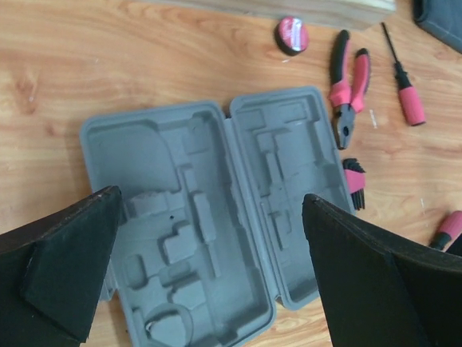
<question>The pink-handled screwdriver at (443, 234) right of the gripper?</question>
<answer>Yes.</answer>
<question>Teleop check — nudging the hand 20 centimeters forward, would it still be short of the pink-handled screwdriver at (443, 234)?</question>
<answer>No.</answer>
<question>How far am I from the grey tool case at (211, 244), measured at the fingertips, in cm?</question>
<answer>12.5 centimeters.</answer>
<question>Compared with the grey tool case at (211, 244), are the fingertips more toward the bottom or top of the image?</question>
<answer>Top.</answer>
